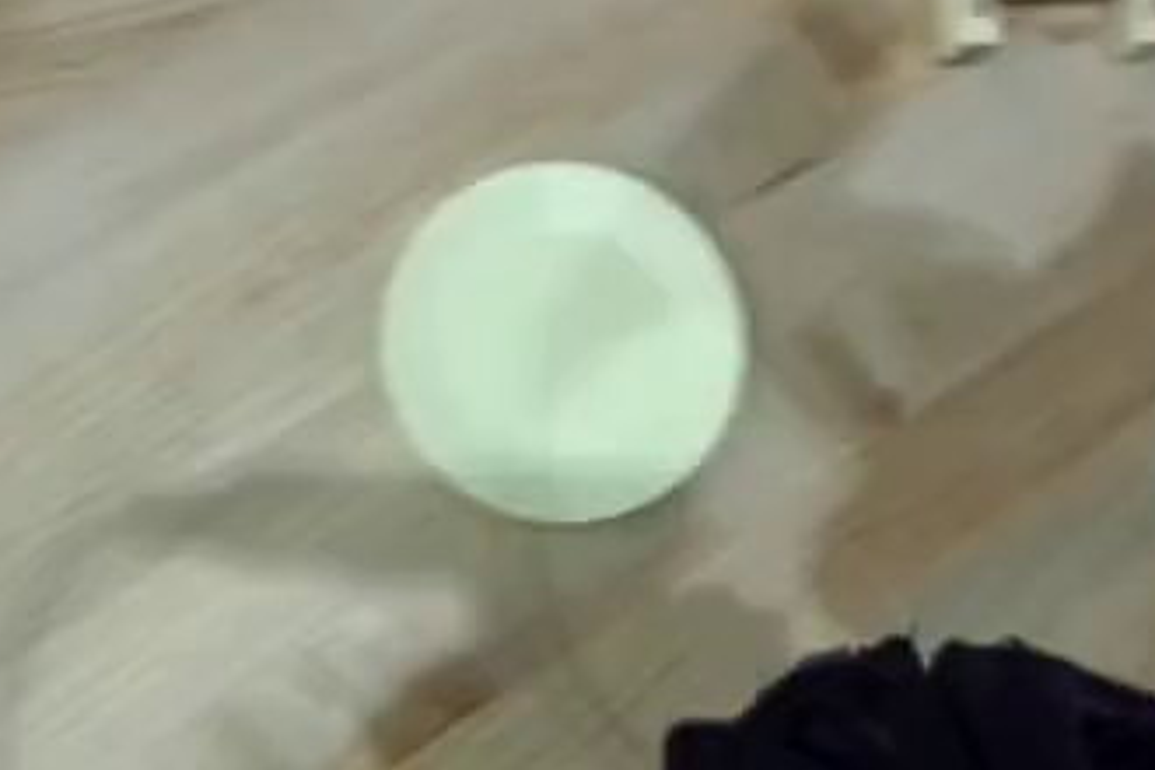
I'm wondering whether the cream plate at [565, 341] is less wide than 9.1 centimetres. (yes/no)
no

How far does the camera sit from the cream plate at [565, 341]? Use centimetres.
40.8 centimetres from the camera.

